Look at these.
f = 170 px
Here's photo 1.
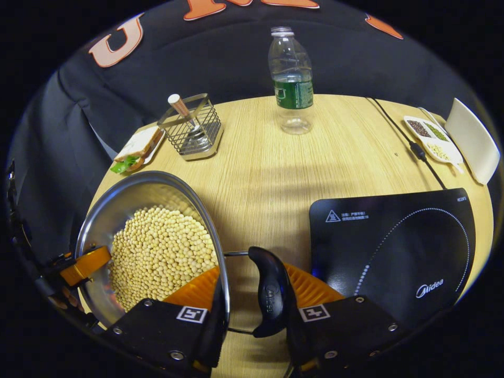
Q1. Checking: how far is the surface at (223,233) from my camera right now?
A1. 21 cm

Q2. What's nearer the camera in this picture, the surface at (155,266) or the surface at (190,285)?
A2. the surface at (190,285)

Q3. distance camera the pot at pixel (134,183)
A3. 18 cm

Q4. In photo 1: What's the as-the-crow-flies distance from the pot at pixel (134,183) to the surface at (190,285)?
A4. 16 cm

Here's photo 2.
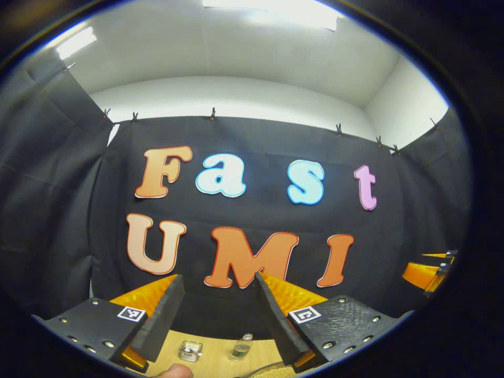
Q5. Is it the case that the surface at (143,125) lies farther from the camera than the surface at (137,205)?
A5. yes

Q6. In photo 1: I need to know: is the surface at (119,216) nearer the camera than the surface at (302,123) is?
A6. yes

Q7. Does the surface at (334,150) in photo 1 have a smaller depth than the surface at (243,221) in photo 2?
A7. yes

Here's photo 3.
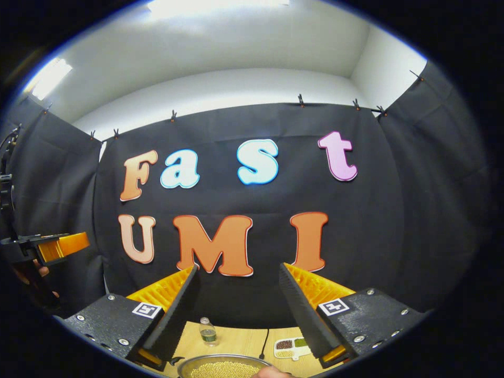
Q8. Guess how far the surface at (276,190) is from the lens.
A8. 52 cm

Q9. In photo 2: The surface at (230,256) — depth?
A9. 40 cm

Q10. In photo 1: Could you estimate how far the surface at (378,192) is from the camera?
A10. 19 cm

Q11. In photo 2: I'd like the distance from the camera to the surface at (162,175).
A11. 46 cm

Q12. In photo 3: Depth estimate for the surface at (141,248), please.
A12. 47 cm

